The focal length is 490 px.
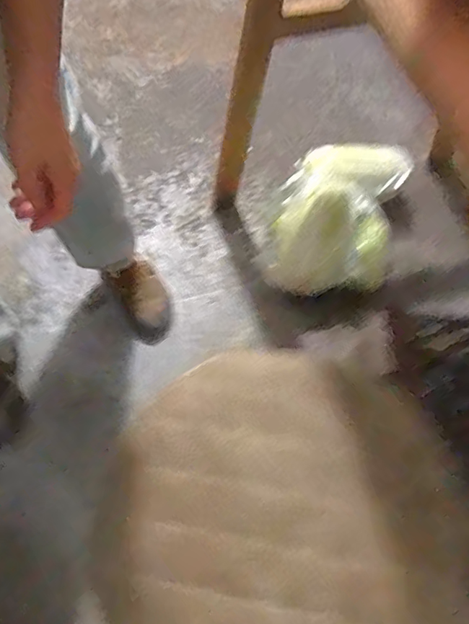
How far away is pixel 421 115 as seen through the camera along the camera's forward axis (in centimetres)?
124.6

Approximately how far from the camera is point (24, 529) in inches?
33.05

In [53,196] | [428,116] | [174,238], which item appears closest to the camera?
[53,196]

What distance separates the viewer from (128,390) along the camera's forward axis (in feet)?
3.10

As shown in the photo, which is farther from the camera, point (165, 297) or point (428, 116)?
point (428, 116)

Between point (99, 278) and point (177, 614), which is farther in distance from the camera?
point (99, 278)

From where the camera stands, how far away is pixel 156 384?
3.090 ft

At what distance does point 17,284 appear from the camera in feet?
3.42

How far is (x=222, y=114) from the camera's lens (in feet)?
4.40

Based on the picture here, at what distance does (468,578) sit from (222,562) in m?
0.55

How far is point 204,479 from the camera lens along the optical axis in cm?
40.0

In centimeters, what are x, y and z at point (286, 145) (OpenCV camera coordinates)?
(13.8, -44.0, 129.8)

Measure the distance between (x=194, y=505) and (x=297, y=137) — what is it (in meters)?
1.11

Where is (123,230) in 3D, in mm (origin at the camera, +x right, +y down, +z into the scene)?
(-211, -155, 931)

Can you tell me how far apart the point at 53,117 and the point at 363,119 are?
3.598ft

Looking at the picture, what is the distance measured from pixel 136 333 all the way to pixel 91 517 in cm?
34.6

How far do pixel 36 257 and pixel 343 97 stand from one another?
922mm

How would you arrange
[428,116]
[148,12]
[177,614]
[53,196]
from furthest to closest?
1. [148,12]
2. [428,116]
3. [53,196]
4. [177,614]

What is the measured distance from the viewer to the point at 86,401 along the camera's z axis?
0.94 meters

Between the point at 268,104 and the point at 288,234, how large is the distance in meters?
0.48

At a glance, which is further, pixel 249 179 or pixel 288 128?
pixel 288 128

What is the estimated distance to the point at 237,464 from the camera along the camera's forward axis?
15.95 inches

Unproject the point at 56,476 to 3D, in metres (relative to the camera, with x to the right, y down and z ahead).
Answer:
(-0.317, 0.294, 0.879)
